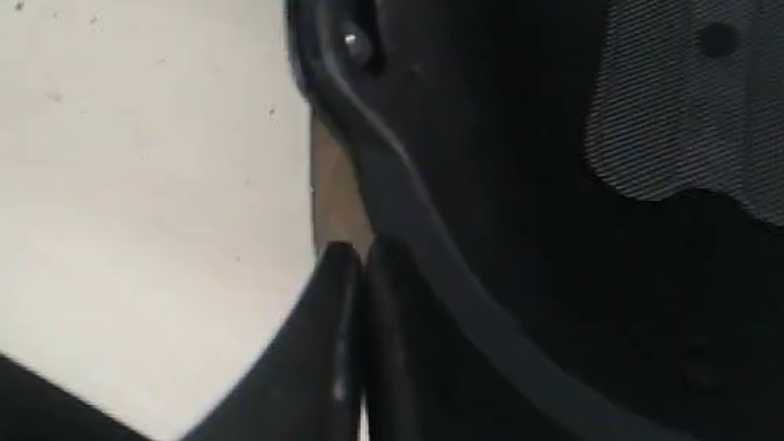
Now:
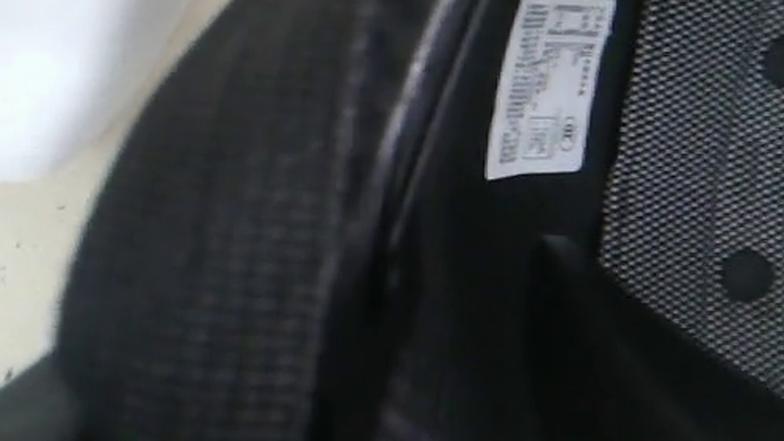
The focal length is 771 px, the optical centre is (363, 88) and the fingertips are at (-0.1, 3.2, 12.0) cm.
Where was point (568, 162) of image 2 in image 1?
out of view
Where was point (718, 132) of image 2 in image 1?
out of view
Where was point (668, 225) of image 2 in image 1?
[658, 4]
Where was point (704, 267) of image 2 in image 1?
[686, 33]
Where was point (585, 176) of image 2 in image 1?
out of view
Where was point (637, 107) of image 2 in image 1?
out of view
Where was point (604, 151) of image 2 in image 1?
out of view
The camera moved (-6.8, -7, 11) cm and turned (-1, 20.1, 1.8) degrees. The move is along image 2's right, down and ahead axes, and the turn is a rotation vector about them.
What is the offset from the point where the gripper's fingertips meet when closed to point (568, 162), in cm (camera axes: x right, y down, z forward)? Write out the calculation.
Same point in image 1: out of view, so can't triangulate
Depth ≈ 17.2 cm
Right of the camera = (x - centre x) · depth / focal length = (568 - 363) · 17.2 / 771 = 4.6 cm
Down from the camera = (y - centre y) · depth / focal length = (162 - 88) · 17.2 / 771 = 1.7 cm
From the fingertips = (right, down, depth) - fingertips = (4.6, 1.7, 17.2) - (-0.1, 3.2, 12.0) = (4.7, -1.5, 5.2) cm
If I closed now, would that point be between the fingertips? no
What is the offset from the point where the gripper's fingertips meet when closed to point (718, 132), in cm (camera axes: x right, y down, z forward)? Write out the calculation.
Same point in image 1: out of view, so can't triangulate
Depth ≈ 17.6 cm
Right of the camera = (x - centre x) · depth / focal length = (718 - 363) · 17.6 / 771 = 8.1 cm
Down from the camera = (y - centre y) · depth / focal length = (132 - 88) · 17.6 / 771 = 1.0 cm
From the fingertips = (right, down, depth) - fingertips = (8.1, 1.0, 17.6) - (-0.1, 3.2, 12.0) = (8.2, -2.2, 5.6) cm
If I closed now, would that point be between the fingertips? no
